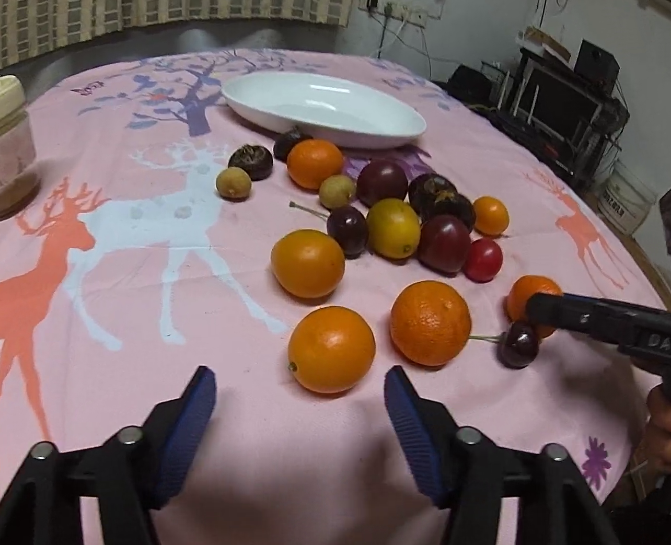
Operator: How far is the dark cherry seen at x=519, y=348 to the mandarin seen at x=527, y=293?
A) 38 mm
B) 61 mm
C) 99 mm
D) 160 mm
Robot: A) 38 mm
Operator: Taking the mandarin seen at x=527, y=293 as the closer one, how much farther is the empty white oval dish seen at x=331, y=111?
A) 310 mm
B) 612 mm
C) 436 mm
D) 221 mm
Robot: D) 221 mm
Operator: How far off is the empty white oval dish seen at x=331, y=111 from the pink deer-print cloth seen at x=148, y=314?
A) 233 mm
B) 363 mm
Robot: B) 363 mm
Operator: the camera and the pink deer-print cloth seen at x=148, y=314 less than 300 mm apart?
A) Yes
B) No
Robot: A) Yes
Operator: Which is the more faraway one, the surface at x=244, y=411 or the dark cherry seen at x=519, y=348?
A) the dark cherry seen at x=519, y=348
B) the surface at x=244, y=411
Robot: A) the dark cherry seen at x=519, y=348
